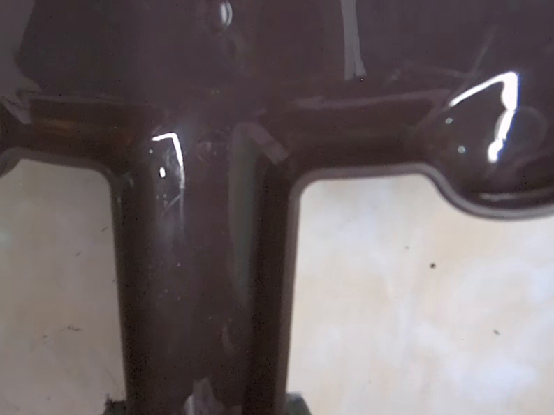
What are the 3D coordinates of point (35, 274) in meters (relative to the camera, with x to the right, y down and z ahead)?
(-0.063, 0.016, 0.114)

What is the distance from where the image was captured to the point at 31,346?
0.404ft

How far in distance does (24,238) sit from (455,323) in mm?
105

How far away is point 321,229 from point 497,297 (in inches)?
1.62

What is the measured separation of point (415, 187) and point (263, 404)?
0.172ft

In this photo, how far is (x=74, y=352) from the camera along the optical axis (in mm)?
124

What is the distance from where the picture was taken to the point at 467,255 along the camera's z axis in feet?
0.368

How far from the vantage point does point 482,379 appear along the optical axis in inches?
4.90

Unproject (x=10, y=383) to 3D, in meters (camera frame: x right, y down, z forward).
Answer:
(-0.077, 0.048, 0.128)

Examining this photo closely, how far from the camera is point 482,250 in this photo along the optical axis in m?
0.112

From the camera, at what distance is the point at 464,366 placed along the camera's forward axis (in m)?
0.123

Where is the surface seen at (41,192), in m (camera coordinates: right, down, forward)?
(-0.057, -0.003, 0.105)

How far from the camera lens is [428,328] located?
119 mm

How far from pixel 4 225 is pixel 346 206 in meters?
0.083

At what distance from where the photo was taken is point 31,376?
5.00 inches

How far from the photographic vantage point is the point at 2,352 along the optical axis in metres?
0.124
